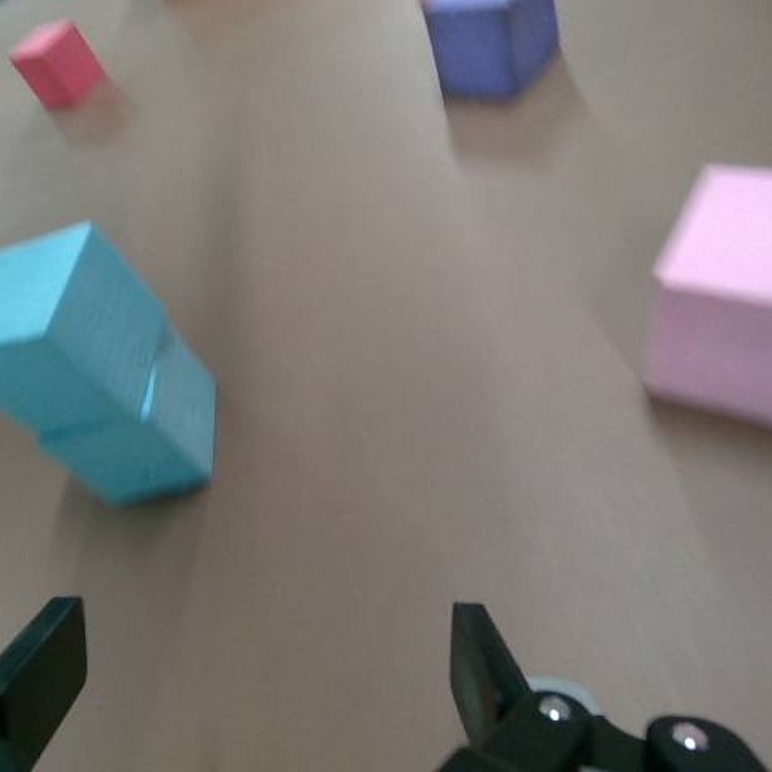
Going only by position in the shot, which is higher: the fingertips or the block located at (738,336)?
the block located at (738,336)
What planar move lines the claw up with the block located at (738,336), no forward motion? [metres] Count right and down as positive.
+0.156, -0.071
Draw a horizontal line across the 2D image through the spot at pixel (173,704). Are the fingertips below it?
no
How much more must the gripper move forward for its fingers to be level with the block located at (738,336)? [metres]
0.054
